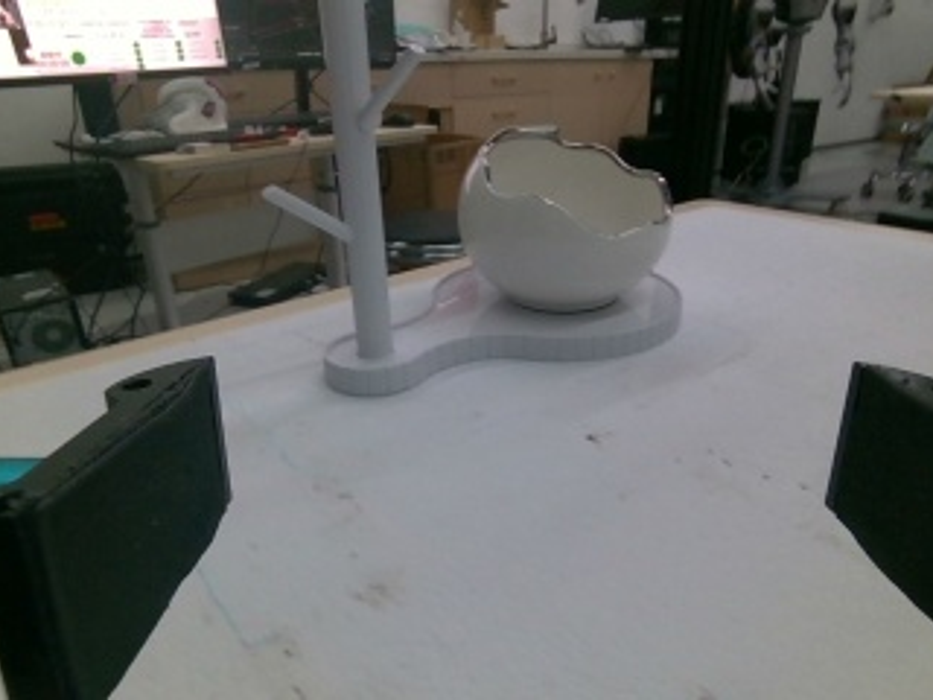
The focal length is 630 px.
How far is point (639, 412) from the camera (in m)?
0.304
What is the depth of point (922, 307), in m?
0.431
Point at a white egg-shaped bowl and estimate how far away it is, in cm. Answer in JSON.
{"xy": [529, 226], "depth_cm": 35.6}
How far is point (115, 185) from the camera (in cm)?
211.5
